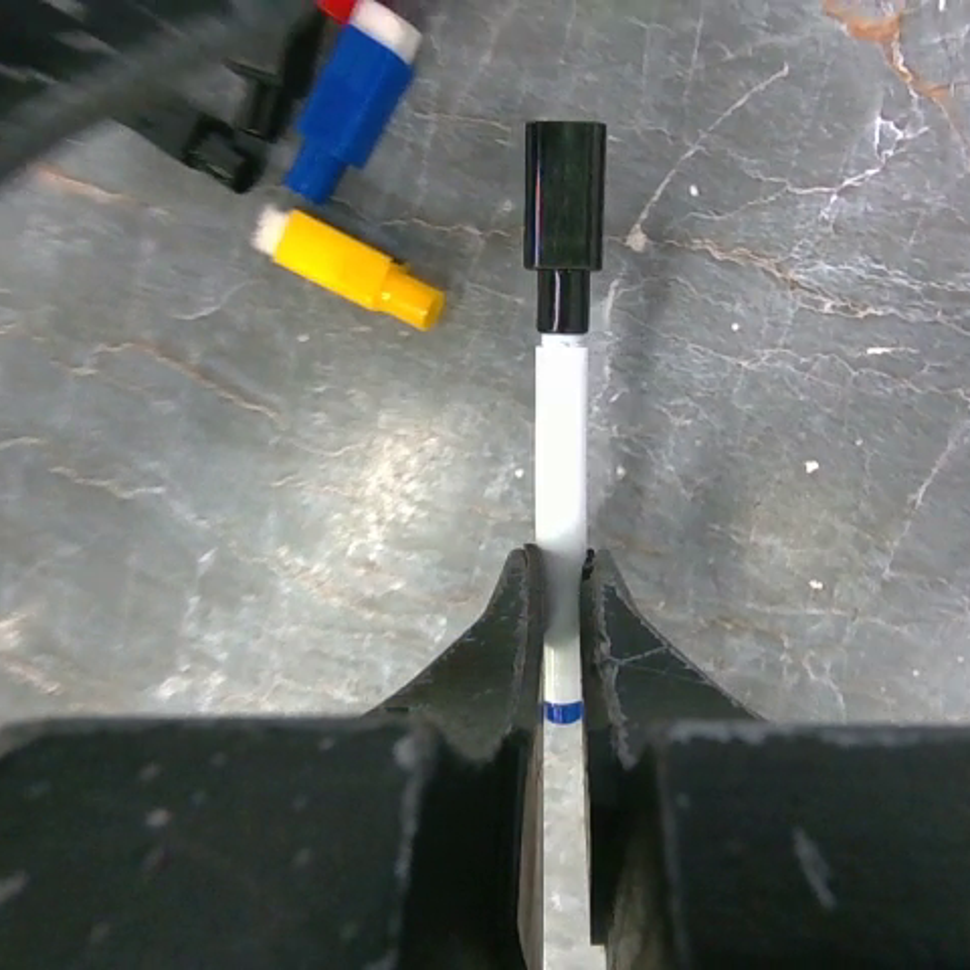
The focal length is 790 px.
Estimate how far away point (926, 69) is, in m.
0.152
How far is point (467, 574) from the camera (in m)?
0.182
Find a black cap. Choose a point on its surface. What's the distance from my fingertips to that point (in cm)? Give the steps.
Where the fingertips would meet: at (565, 576), depth ≈ 14.9 cm
Black cap: at (564, 150), depth ≈ 12.3 cm
Forward = object depth - fingertip depth = 12.3 - 14.9 = -2.6 cm
Right of the fingertips ≈ 0.0 cm
Down from the fingertips ≈ -6.9 cm
Straight-line distance = √(forward² + right² + down²) = √((-2.6)² + 0.0² + (-6.9)²) = 7.4 cm
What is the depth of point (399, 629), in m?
0.186
